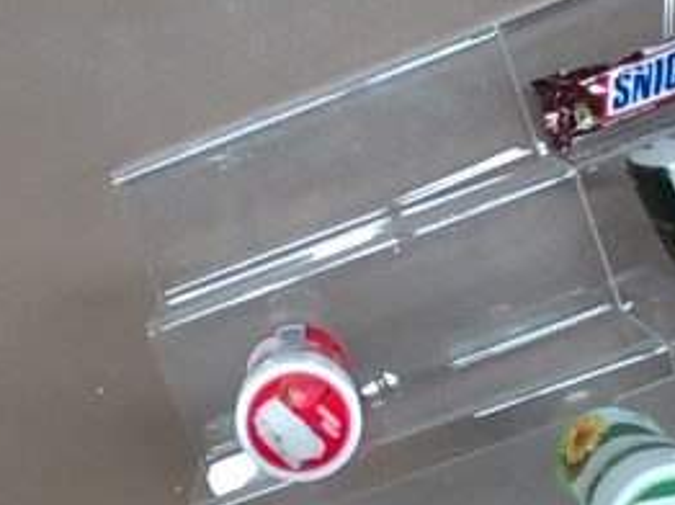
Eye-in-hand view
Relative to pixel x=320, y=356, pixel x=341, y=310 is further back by eighteen centimetres.
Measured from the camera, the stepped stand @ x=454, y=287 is fifty-nine centimetres away.
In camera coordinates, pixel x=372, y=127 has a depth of fifty-seven centimetres.
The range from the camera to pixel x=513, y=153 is fifty-seven centimetres.
